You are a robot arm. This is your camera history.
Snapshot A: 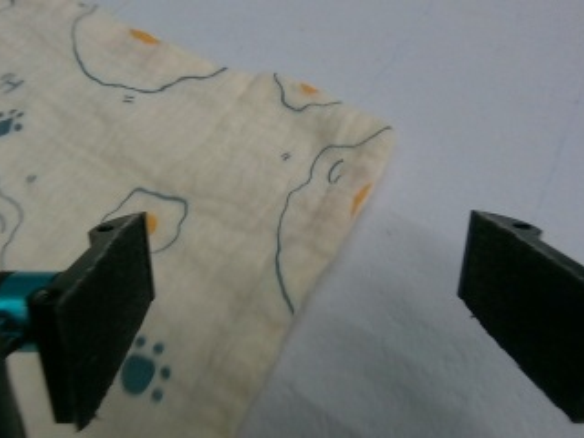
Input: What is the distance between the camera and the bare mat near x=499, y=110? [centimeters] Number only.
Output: 16.0
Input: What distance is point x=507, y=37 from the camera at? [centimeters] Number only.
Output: 18.1
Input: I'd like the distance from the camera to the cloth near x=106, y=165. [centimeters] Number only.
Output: 14.7
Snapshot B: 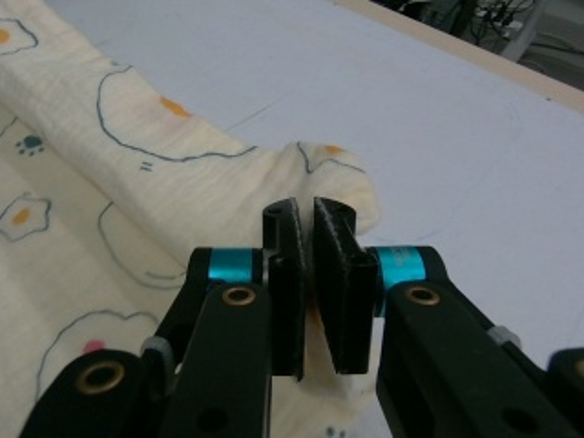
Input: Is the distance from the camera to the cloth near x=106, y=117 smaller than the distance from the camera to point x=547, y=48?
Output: yes
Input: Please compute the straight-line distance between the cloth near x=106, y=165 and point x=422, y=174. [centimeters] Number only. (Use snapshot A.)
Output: 11.7
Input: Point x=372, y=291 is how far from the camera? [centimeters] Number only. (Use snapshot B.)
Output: 7.9
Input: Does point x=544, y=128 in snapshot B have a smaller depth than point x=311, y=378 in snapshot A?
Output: no
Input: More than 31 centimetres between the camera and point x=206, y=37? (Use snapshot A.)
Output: no
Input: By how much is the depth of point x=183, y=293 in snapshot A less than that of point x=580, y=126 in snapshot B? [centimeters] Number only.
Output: 16.3
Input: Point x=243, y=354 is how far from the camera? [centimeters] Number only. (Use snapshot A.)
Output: 11.4
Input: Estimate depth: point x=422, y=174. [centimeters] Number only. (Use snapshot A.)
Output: 14.5
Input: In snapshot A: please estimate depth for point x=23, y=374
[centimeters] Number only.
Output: 9.7
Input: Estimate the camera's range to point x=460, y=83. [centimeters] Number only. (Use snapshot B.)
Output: 30.7
